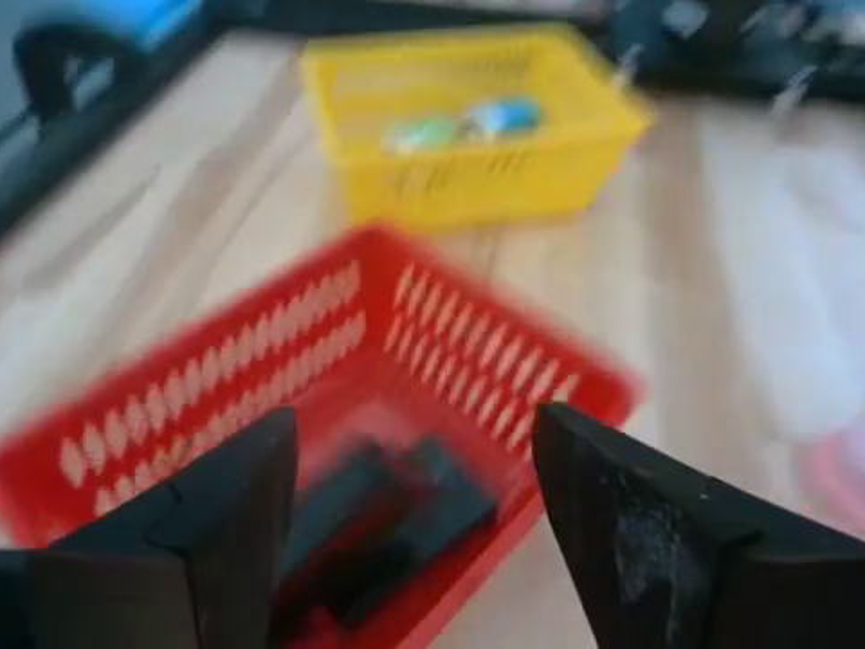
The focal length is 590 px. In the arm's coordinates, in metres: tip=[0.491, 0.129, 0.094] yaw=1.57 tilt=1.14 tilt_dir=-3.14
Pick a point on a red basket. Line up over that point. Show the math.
Red basket: pixel (368, 339)
Spot straight below the gripper: (413, 559)
Error right in the picture ≈ -0.012 m
Error up in the picture ≈ 0.104 m
Picture right, in the arm's axes = (cos(yaw), sin(yaw)) = (cos(1.57), sin(1.57)) = (0.001, 1.000)
Picture up, in the arm's axes = (-sin(yaw), cos(yaw)) = (-1.000, 0.001)
Move = error right × picture right + error up × picture up = -0.012 × (0.001, 1.000) + 0.104 × (-1.000, 0.001) = (-0.104, -0.012) m
Target = tip + move = (0.491, 0.129) + (-0.104, -0.012) = (0.387, 0.117) m
Distance to move = √((-0.104)² + (-0.012)²) = 0.105 m
Lined up before the move (within 0.02 m)? 0.105 ≥ 0.02, so no
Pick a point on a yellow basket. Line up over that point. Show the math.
Yellow basket: pixel (384, 80)
Spot straight below the gripper: (413, 559)
Error right in the picture ≈ -0.002 m
Error up in the picture ≈ 0.275 m
Picture right, in the arm's axes = (cos(yaw), sin(yaw)) = (cos(1.57), sin(1.57)) = (0.001, 1.000)
Picture up, in the arm's axes = (-sin(yaw), cos(yaw)) = (-1.000, 0.001)
Move = error right × picture right + error up × picture up = -0.002 × (0.001, 1.000) + 0.275 × (-1.000, 0.001) = (-0.275, -0.002) m
Target = tip + move = (0.491, 0.129) + (-0.275, -0.002) = (0.216, 0.127) m
Distance to move = √((-0.275)² + (-0.002)²) = 0.275 m
Lined up before the move (within 0.02 m)? 0.275 ≥ 0.02, so no
